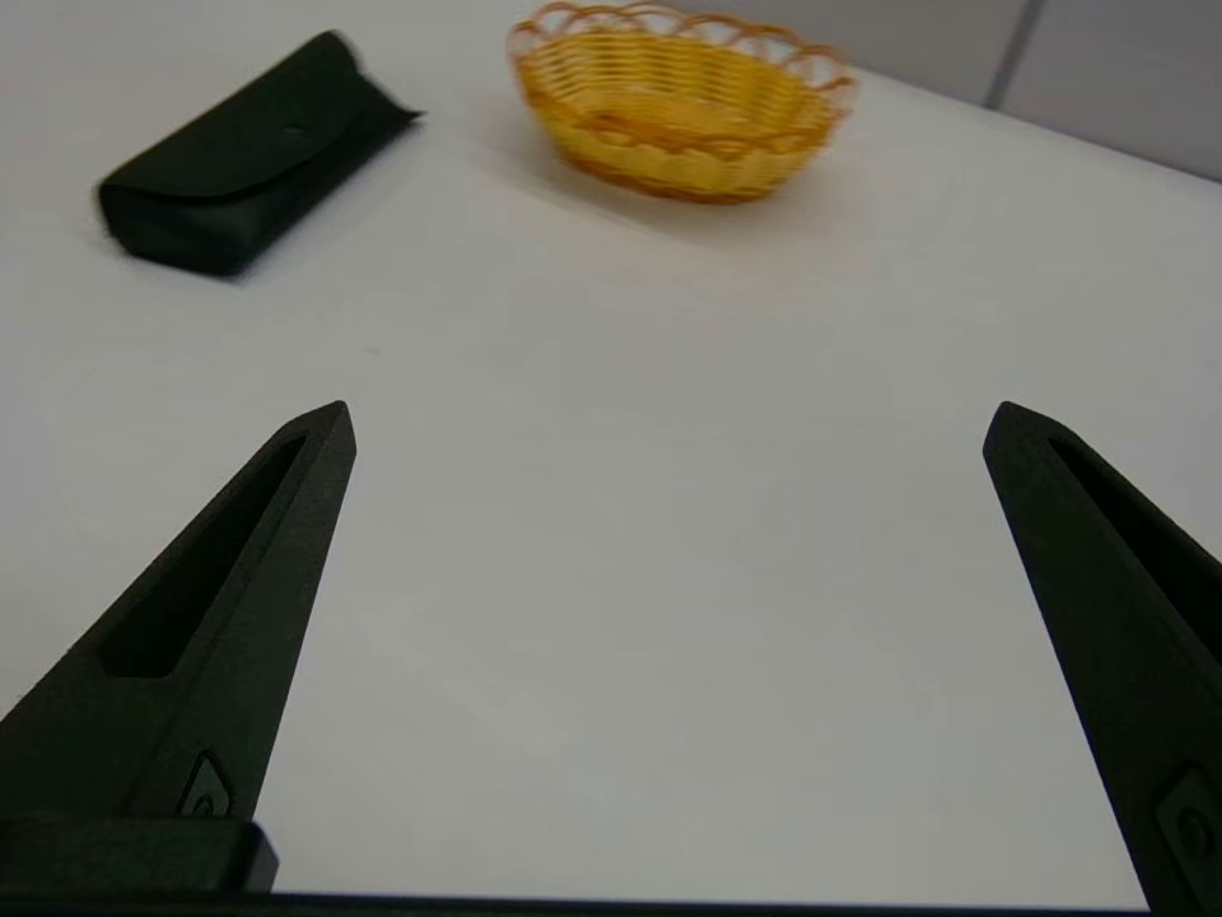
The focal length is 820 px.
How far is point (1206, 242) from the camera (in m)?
0.42
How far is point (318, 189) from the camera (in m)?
0.41
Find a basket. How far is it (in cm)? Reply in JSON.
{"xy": [688, 106], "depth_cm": 47.2}
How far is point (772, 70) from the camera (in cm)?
45.2
